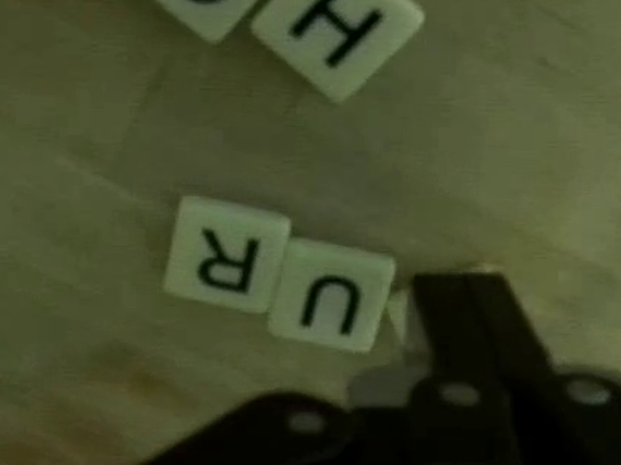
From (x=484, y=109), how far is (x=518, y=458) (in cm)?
7.2

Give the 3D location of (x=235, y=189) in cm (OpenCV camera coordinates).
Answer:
(-1.2, -0.7, 18.1)

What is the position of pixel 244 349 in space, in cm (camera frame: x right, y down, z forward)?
(-1.2, 2.1, 19.8)

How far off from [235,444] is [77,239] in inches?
3.20

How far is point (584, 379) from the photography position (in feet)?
0.438

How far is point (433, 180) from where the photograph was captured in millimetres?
179

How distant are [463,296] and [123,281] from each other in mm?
63

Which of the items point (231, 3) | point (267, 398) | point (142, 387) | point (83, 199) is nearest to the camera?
point (267, 398)

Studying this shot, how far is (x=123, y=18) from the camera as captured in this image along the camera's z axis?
0.166 meters

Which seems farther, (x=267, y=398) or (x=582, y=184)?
(x=582, y=184)

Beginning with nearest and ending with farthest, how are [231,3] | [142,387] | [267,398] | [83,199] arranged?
[267,398] < [231,3] < [83,199] < [142,387]

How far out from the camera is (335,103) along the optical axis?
0.566 ft

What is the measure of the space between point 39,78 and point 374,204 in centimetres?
5.8

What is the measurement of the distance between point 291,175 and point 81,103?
0.117 ft

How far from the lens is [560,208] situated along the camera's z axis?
0.181 metres

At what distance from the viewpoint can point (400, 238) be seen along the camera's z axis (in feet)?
0.606

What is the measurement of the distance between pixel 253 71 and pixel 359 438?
0.068 metres

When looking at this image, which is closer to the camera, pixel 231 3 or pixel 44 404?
pixel 231 3

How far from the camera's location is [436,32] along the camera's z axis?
0.166 meters

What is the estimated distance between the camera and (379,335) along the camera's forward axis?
19.4 cm

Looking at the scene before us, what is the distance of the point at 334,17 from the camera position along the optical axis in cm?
16.1

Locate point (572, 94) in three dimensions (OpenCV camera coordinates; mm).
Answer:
(40, -21, 171)
